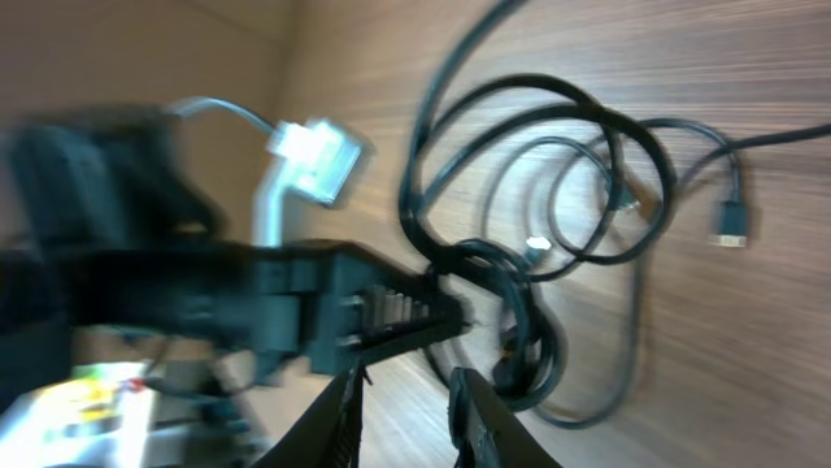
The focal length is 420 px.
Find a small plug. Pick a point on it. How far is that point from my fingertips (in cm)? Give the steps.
Where the fingertips would meet: pixel (410, 387), depth ≈ 9.5 cm
Small plug: pixel (731, 228), depth ≈ 25.9 cm
Ahead = object depth − fingertip depth = 25.9 − 9.5 = 16.4 cm
Right of the fingertips ≈ 19.9 cm
Down from the fingertips ≈ -3.8 cm
Straight-line distance = √(ahead² + right² + down²) = √(16.4² + 19.9² + (-3.8)²) = 26.1 cm
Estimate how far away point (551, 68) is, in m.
0.369
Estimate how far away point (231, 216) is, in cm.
85.3
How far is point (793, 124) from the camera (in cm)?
24.3
